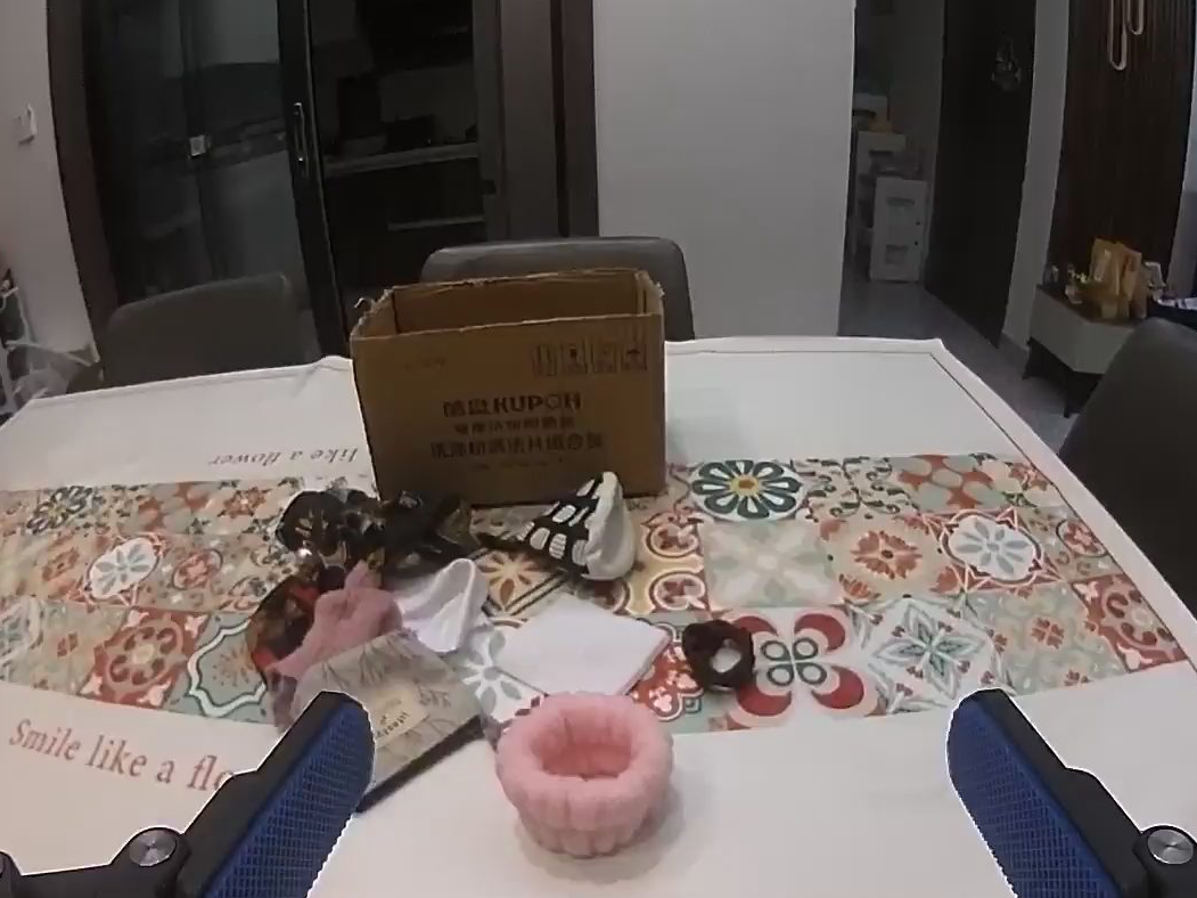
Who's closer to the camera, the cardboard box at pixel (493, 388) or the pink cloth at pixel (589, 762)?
The pink cloth is closest.
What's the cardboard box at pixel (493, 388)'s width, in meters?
0.227 meters, roughly.
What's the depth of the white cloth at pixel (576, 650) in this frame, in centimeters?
Maybe 41.2 centimeters.
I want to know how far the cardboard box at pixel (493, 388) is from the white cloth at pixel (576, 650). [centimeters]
20.1 centimeters or so.
